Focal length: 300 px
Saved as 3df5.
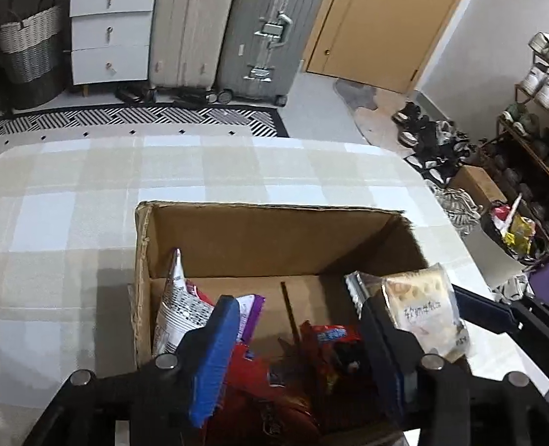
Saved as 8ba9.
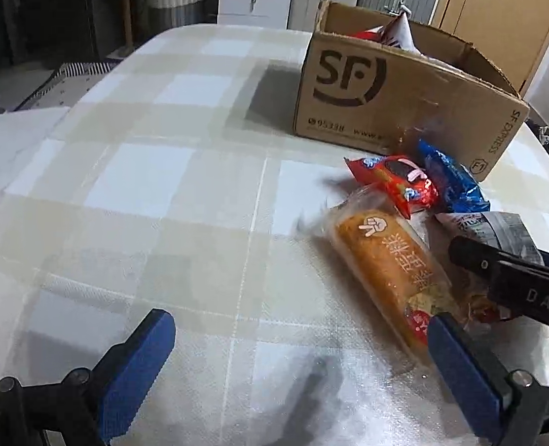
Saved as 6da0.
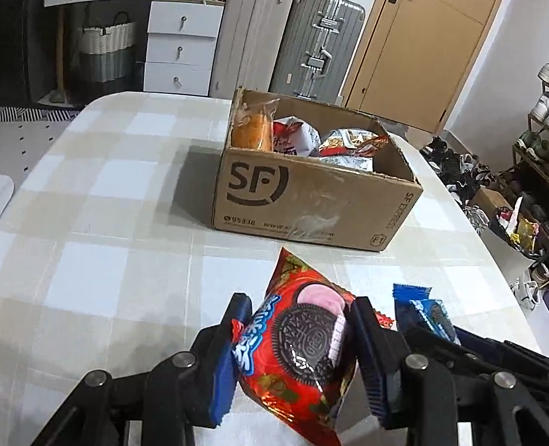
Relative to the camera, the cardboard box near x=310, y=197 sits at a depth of 0.31 m.
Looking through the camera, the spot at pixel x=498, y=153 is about 2.02 m away.
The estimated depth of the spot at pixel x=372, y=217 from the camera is 0.33 m.
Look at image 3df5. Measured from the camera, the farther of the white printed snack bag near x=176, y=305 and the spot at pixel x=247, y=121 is the spot at pixel x=247, y=121.
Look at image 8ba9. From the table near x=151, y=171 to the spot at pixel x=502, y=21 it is 2.91 m.
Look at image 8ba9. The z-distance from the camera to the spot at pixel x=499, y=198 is 0.27 m.
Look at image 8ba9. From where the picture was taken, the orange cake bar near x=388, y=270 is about 0.16 m away.
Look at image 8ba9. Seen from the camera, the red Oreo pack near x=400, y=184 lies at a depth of 0.21 m.
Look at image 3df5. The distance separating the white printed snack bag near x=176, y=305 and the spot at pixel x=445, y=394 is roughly 0.18 m.
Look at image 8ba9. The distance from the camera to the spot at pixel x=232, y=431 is 0.13 m.
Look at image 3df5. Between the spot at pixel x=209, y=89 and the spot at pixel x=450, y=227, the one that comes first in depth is the spot at pixel x=450, y=227.
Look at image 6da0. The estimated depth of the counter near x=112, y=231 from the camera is 0.31 m.
